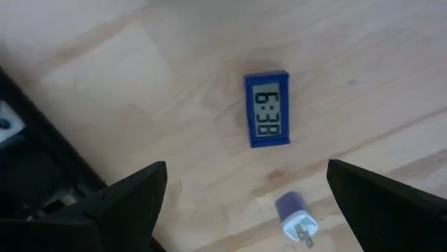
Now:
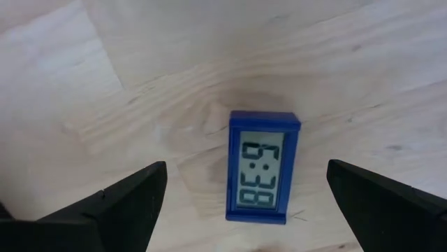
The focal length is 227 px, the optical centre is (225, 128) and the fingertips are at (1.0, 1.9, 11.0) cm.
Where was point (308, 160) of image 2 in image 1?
[298, 101]
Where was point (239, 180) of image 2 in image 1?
[255, 119]
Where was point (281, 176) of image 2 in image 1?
[282, 111]
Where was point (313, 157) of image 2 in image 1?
[301, 98]
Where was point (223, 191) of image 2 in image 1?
[245, 131]
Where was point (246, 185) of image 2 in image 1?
[261, 122]
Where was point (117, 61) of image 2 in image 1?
[167, 58]
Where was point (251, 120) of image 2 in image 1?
[257, 77]
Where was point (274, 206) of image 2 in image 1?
[280, 133]
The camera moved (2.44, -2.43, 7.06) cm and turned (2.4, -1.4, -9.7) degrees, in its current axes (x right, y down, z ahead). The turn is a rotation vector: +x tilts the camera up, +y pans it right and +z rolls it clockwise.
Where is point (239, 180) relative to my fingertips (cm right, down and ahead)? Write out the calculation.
Same point in image 1: (255, 119)
Lens distortion: small
Corrected for the turn = (255, 119) rotated by (-2.4, 1.4, 9.7) degrees = (261, 134)
Disparity in y = 134 - 180 = -46 px
Pixels from centre = 134 - 128 = 6 px
Depth = (focal length * move down - pixels from centre * move ahead) / disparity = (227 * (-2.43) - 6 * 7.06) / (-46) = (-551.61 - 42.36) / (-46) = -593.97 / (-46) = 12.9 cm
Right of the camera = (x - centre x) * depth / focal length = (239 - 225) * 12.9 / 227 = 0.8 cm
Down from the camera = (y - centre y) * depth / focal length = (180 - 128) * 12.9 / 227 = 3.0 cm
Offset = (right, down, depth) - fingertips = (0.8, 3.0, 12.9) - (1.0, 1.9, 11.0) = (-0.2, 1.1, 1.9) cm
Between the fingers? maybe
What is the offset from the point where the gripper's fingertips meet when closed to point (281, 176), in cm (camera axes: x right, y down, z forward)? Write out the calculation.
Same point in image 1: (282, 111)
Lens distortion: small
Corrected for the turn = (282, 111) rotated by (-2.4, 1.4, 9.7) degrees = (289, 131)
Disparity in y = 131 - 176 = -45 px
Pixels from centre = 131 - 128 = 3 px
Depth = (focal length * move down - pixels from centre * move ahead) / disparity = (227 * (-2.43) - 3 * 7.06) / (-45) = (-551.61 - 21.18) / (-45) = -572.79 / (-45) = 12.7 cm
Right of the camera = (x - centre x) * depth / focal length = (281 - 225) * 12.7 / 227 = 3.1 cm
Down from the camera = (y - centre y) * depth / focal length = (176 - 128) * 12.7 / 227 = 2.7 cm
Offset = (right, down, depth) - fingertips = (3.1, 2.7, 12.7) - (1.0, 1.9, 11.0) = (2.1, 0.8, 1.7) cm
Between the fingers? maybe
